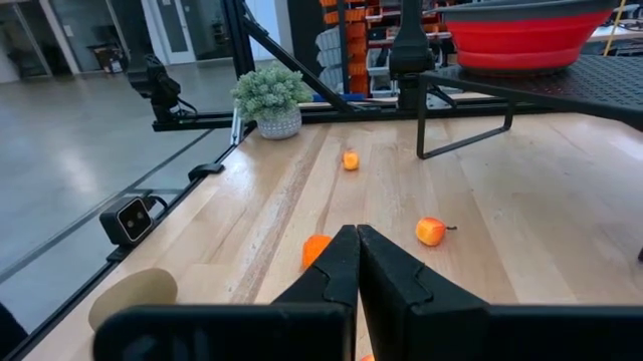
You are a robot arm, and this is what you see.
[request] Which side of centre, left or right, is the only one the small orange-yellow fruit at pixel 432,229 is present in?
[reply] Right
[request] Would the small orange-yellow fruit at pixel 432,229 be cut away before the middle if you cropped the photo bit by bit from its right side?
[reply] Yes
